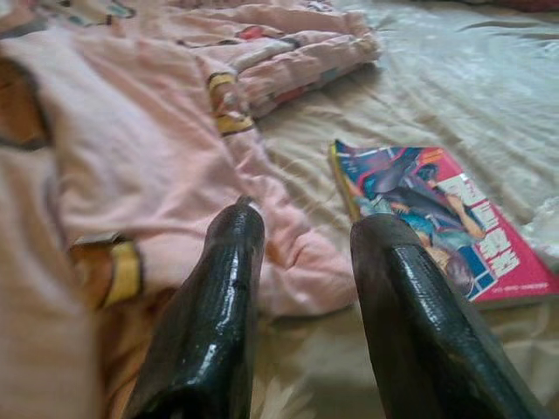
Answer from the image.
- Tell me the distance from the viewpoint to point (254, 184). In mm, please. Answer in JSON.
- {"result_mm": 300}
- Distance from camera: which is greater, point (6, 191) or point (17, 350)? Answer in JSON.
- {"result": "point (6, 191)"}
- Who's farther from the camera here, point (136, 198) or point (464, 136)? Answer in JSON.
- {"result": "point (464, 136)"}
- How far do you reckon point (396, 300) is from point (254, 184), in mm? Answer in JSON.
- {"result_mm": 242}
